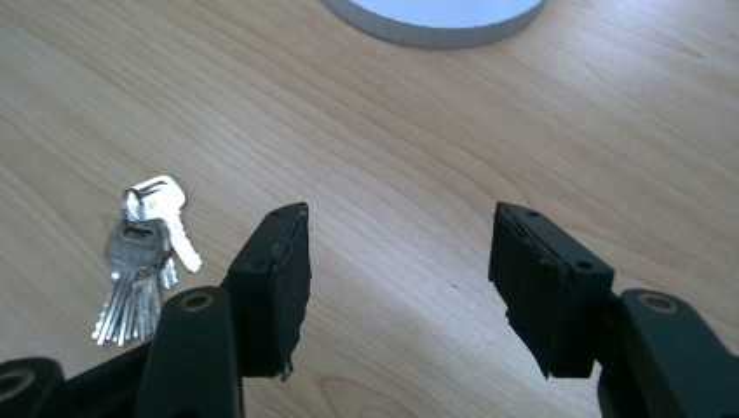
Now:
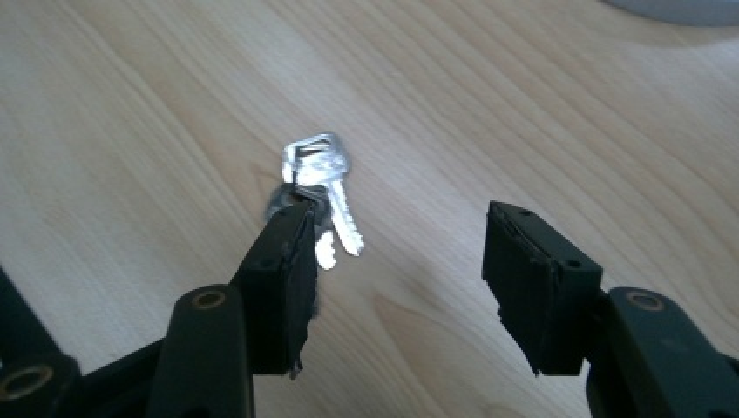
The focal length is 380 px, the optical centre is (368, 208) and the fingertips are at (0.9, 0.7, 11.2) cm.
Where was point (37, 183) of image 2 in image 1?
out of view
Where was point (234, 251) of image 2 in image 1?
[84, 290]
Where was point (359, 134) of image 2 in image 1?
[195, 173]
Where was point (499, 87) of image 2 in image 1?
[309, 116]
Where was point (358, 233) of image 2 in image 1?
[196, 252]
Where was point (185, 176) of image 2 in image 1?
[37, 234]
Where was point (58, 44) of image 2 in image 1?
out of view
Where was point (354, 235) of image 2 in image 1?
[193, 255]
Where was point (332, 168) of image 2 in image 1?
[169, 203]
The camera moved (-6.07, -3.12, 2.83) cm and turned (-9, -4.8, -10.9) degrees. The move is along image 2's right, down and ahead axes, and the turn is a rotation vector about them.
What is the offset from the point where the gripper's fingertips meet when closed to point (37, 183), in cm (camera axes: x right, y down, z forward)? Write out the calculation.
In image 1: out of view, so can't triangulate
Depth ≈ 15.7 cm
Right of the camera = (x - centre x) · depth / focal length = (37 - 368) · 15.7 / 380 = -13.7 cm
Down from the camera = (y - centre y) · depth / focal length = (183 - 208) · 15.7 / 380 = -1.0 cm
From the fingertips = (right, down, depth) - fingertips = (-13.7, -1.0, 15.7) - (0.9, 0.7, 11.2) = (-14.6, -1.7, 4.5) cm
Between the fingers? no
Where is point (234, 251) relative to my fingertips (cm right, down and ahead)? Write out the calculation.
In image 1: (84, 290)
Lens distortion: small
Without the rotation = (84, 290) rotated by (9, 4.8, 10.9) degrees = (129, 178)
Parallax in x = 129 - 234 = -105 px
Pixels from centre = 129 - 368 = -239 px
Depth = (focal length · move right - pixels from centre · move ahead) / parallax = (380 · (-6.07) - (-239) · 2.83) / (-105) = (-2306.6 - (-676.37)) / (-105) = -1630.23 / (-105) = 15.5 cm
Right of the camera = (x - centre x) · depth / focal length = (234 - 368) · 15.5 / 380 = -5.5 cm
Down from the camera = (y - centre y) · depth / focal length = (251 - 208) · 15.5 / 380 = 1.8 cm
From the fingertips = (right, down, depth) - fingertips = (-5.5, 1.8, 15.5) - (0.9, 0.7, 11.2) = (-6.4, 1.1, 4.3) cm
Between the fingers? no
